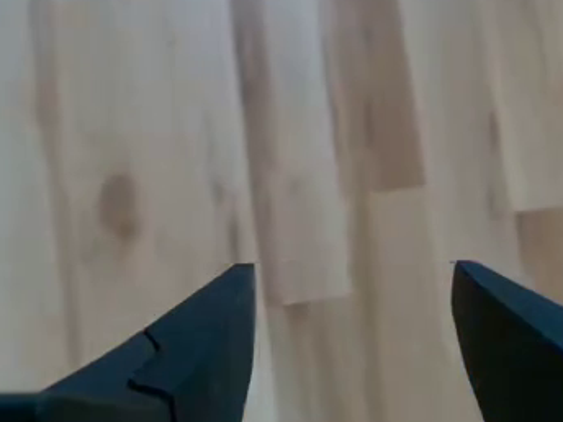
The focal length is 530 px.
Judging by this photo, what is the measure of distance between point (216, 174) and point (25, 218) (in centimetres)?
9.4

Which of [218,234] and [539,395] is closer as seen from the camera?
[539,395]

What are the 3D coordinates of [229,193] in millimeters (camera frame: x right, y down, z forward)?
(-25, -9, 263)

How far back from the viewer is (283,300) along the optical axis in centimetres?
26.1

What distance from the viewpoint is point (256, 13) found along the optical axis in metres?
0.269

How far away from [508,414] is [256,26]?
0.229 meters

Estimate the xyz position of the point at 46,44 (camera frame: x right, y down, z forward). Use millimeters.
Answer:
(-116, -83, 266)

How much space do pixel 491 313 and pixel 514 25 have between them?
23.5 cm

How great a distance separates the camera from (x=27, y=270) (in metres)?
0.259

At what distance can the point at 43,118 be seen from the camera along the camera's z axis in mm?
264

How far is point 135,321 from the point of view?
259 millimetres

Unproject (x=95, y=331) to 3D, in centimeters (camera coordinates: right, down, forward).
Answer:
(-8.8, 5.7, 25.9)

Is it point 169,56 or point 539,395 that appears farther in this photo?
point 169,56

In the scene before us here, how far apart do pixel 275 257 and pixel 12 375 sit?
0.135 m

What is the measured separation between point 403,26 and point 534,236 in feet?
0.418

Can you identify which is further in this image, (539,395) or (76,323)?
(76,323)

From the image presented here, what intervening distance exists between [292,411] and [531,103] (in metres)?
0.198

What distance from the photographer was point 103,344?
258 millimetres

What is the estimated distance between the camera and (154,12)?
0.268 meters

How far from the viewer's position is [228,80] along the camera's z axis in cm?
26.7

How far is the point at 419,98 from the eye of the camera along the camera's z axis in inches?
10.54
